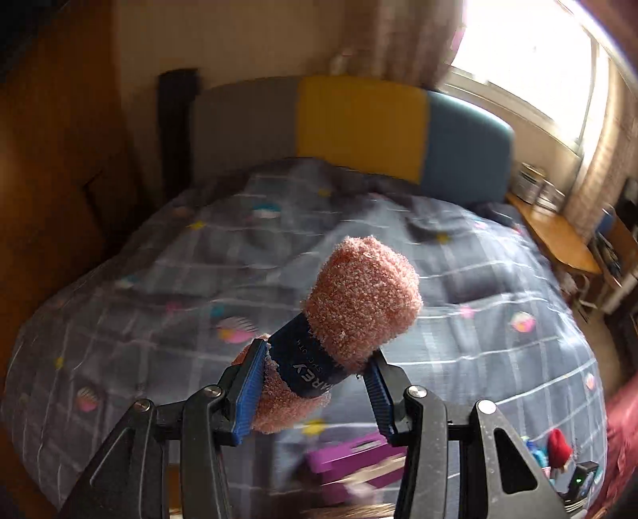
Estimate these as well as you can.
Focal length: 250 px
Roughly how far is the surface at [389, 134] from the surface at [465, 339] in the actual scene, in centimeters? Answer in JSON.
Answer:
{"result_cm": 57.8}
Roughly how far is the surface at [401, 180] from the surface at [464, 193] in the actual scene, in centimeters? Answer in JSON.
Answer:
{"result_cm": 23.6}
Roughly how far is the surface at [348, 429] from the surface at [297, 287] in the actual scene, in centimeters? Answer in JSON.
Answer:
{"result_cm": 25.3}
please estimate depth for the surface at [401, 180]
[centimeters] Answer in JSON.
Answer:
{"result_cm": 67.3}
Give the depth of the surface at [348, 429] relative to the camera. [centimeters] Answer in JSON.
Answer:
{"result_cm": 29.9}
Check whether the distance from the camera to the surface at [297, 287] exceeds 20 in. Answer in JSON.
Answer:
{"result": false}
